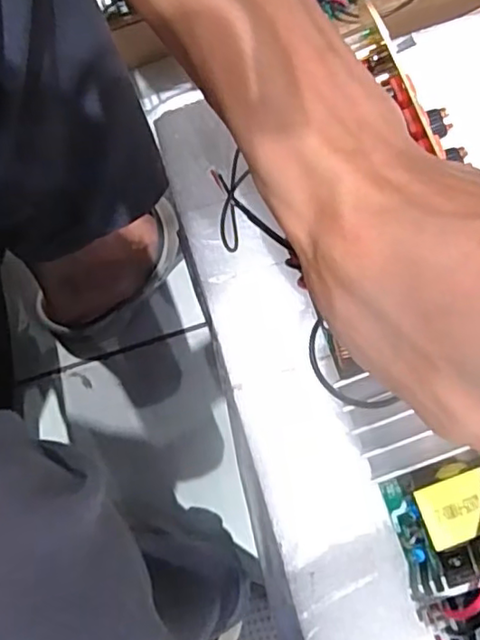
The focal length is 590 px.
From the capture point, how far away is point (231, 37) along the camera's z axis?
6.21 inches

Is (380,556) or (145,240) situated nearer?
(380,556)

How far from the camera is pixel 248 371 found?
26.2cm

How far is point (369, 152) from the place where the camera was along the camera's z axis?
163mm

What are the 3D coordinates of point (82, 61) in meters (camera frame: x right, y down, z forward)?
(-0.070, -0.117, 0.260)

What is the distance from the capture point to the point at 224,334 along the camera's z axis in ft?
0.868

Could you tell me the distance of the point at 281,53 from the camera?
15.8 cm

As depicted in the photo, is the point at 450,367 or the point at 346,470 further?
the point at 346,470

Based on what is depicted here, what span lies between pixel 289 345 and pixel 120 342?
35.9 centimetres

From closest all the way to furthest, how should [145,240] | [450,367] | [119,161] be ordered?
[450,367], [119,161], [145,240]

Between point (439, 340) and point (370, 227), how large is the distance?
0.034 m

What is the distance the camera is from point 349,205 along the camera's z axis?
0.515 feet

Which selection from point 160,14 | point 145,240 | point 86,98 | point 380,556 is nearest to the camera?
point 160,14

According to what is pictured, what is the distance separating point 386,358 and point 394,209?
3.9cm

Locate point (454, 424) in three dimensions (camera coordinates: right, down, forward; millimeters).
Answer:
(55, 26, 155)

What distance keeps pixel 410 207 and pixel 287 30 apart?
6.4cm

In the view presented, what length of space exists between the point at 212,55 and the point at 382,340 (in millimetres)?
92

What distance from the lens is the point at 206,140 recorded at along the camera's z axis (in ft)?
0.895

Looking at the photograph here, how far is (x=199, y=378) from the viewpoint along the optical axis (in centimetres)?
59.2

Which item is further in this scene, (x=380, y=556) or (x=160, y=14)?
(x=380, y=556)

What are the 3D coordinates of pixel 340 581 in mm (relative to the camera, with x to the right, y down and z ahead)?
(41, 98, 250)

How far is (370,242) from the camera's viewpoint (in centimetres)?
15.2

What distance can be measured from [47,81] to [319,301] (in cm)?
15.5
